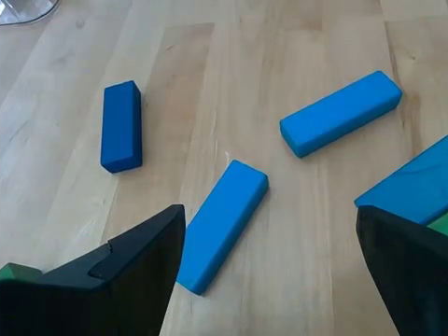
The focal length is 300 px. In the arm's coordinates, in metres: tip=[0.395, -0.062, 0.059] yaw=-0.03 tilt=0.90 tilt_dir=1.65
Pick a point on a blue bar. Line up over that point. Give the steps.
Blue bar: pixel (226, 225)
Spot straight below the gripper: (277, 266)
Error right in the picture ≈ -0.027 m
Error up in the picture ≈ 0.020 m
Picture right, in the arm's axes = (cos(yaw), sin(yaw)) = (cos(-0.03), sin(-0.03)) = (1.000, -0.030)
Picture up, in the arm's axes = (-sin(yaw), cos(yaw)) = (0.030, 1.000)
Move = error right × picture right + error up × picture up = -0.027 × (1.000, -0.030) + 0.020 × (0.030, 1.000) = (-0.026, 0.021) m
New position = tip + move = (0.395, -0.062) + (-0.026, 0.021) = (0.369, -0.041) m
Distance to move = √((-0.026)² + 0.021²) = 0.033 m
Lined up to begin with (within 0.02 m)? 0.033 ≥ 0.02, so no
